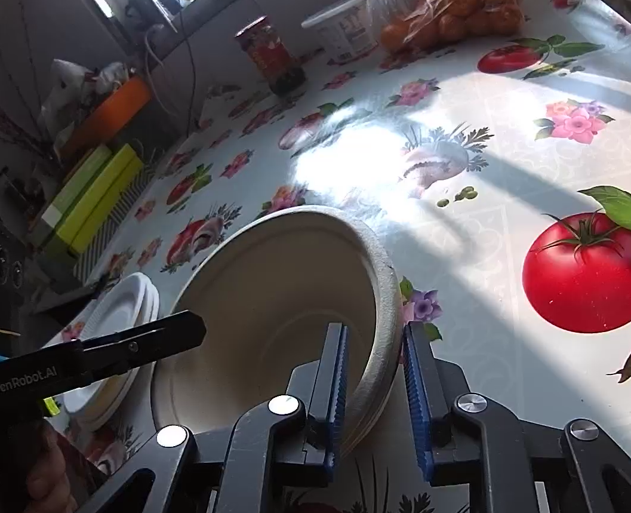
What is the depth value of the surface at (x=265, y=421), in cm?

Its depth is about 7.7 centimeters.

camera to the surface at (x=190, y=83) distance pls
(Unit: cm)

It's about 78.6 centimeters away.

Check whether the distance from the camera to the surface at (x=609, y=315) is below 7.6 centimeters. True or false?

false

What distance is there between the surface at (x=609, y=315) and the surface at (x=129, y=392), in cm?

I get 35.8 centimeters.

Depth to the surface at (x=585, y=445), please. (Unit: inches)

Depth: 2.1 inches.

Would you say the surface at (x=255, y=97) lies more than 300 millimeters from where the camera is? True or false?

true

